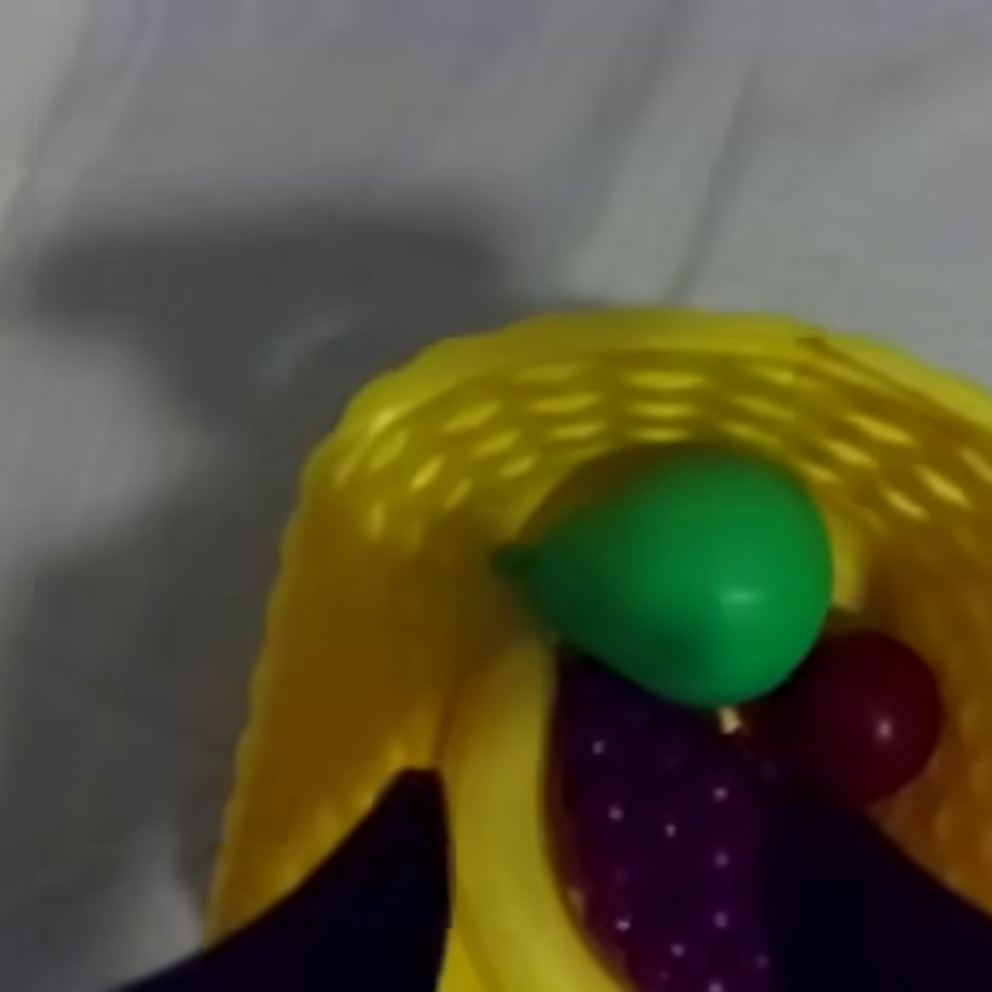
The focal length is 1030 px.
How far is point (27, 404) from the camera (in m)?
0.33
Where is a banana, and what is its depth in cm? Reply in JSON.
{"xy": [497, 819], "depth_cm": 28.6}
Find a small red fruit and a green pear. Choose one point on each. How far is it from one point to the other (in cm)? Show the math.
Small red fruit: at (869, 713), depth ≈ 27.3 cm
Green pear: at (695, 568), depth ≈ 26.3 cm
Gap in the image plane ≈ 6.6 cm
Depth gap = 27.3 - 26.3 = 1.0 cm
Straight-line distance = √(gap in the image plane² + depth gap²) = √(6.6² + 1.0²) = 6.7 cm
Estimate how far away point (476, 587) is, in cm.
30.5
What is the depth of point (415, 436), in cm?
22.8
